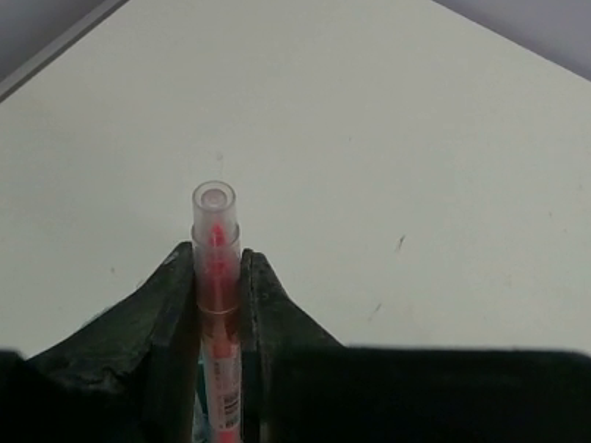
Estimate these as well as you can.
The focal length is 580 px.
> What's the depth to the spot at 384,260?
15.9 in
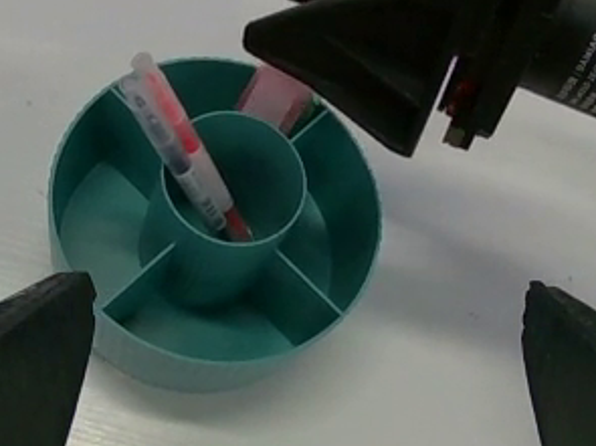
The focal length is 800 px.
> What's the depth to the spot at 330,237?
16.9 in
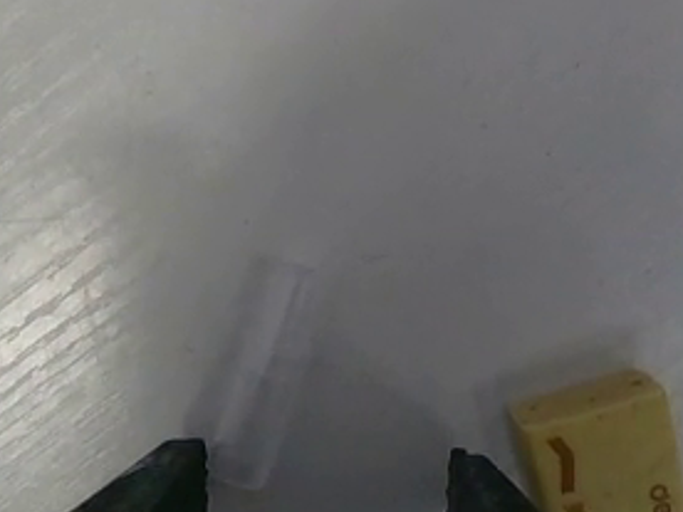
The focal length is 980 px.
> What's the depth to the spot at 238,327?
5.8 in
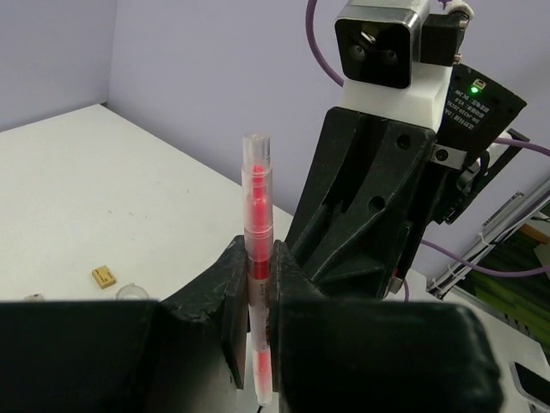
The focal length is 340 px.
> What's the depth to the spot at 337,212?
7.5 in
